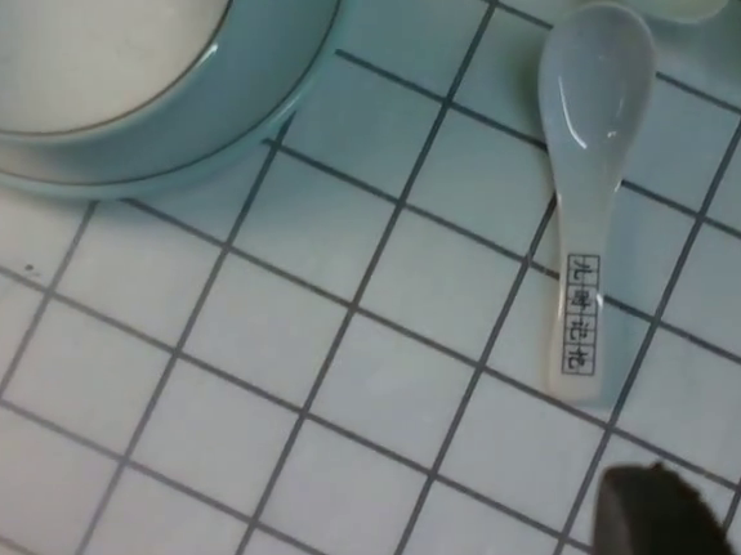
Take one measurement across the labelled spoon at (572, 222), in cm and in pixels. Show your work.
Physical size: about 13.3 cm
Edge pixels: (546, 392), (607, 3)
Size in the image = sqrt((607 - 546)^2 + (392 - 3)^2) = 394 px
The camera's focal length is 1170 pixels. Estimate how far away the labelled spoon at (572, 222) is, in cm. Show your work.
Depth = focal length * physical size / size in the image = 1170 * 13.3 / 394 = 39.5 cm
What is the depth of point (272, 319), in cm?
39.9
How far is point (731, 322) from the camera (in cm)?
40.4
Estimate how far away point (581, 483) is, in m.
0.40
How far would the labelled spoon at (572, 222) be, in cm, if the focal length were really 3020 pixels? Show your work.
Depth = focal length * physical size / size in the image = 3020 * 13.3 / 394 = 101.9 cm
